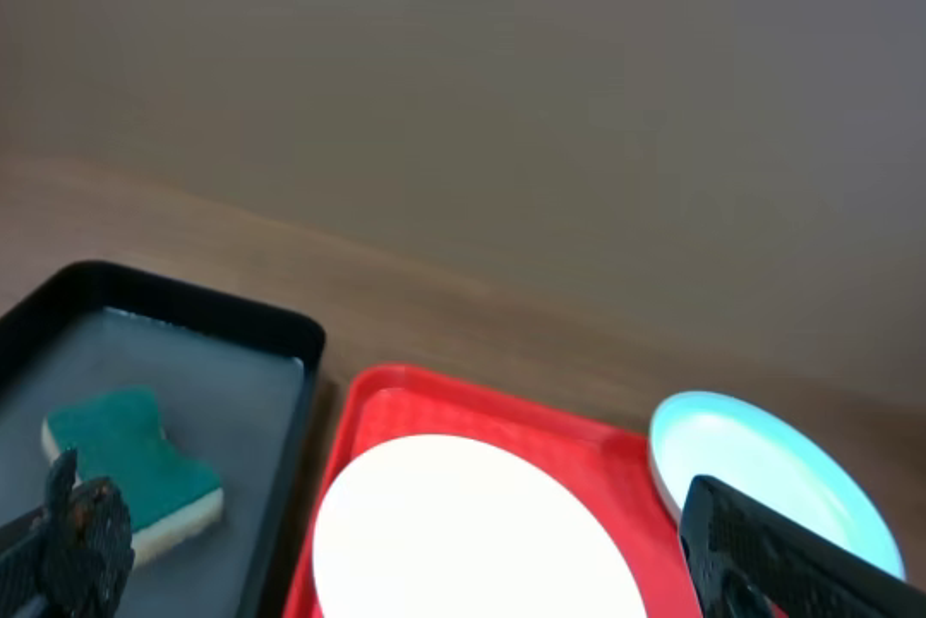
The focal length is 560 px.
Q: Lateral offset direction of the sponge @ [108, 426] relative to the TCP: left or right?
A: left
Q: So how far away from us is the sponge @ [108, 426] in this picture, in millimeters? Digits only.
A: 289
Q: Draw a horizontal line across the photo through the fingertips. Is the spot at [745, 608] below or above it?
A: below
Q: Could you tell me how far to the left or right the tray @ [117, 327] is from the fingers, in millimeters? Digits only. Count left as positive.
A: 204
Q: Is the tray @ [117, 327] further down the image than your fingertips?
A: no
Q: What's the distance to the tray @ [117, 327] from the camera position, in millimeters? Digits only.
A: 392
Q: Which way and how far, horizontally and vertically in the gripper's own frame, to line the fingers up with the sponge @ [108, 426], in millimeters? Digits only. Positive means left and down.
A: 155, 110
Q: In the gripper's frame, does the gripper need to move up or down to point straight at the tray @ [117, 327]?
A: down
